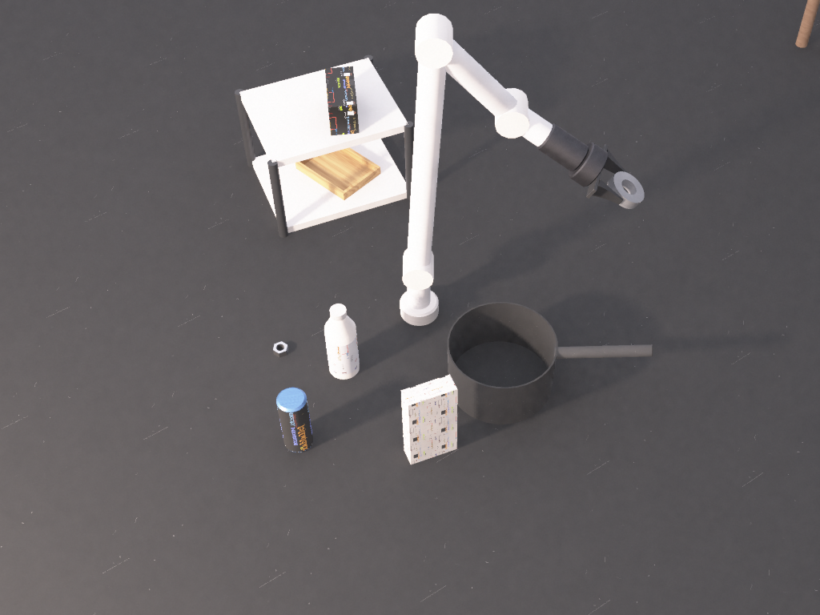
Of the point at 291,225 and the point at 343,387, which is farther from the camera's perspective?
the point at 291,225

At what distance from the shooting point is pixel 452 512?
1.986 meters

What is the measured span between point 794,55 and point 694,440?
1176mm

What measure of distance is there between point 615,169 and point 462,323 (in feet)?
1.301

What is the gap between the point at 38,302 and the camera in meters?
2.322

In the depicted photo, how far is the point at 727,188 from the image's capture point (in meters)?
2.483

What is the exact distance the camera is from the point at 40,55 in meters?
2.847

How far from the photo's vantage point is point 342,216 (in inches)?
96.66

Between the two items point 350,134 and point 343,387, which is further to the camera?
point 350,134

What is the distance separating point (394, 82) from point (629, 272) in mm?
789

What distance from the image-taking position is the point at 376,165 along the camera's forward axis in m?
2.504

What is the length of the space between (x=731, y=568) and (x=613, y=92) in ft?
4.042

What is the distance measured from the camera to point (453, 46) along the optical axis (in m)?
1.783

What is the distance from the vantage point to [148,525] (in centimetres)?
198.4

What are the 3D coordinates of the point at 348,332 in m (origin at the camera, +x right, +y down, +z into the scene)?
(-0.111, 0.046, 2.087)

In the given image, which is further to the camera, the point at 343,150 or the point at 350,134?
the point at 343,150

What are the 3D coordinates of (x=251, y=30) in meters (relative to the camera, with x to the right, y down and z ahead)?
(-0.398, -0.699, 2.893)
